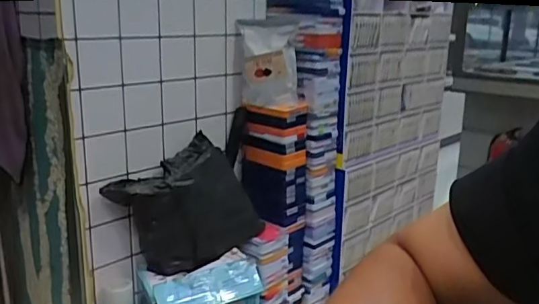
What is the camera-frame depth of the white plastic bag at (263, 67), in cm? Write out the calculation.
Opposite edges: (267, 18), (267, 106)
Actual span across the line of sight ~ 22.4 cm
Apparent span = 106 - 18 = 88 px
Focal length ~ 540 px
Depth = focal length * actual span / apparent span = 540 * 22.4 / 88 = 137.5 cm
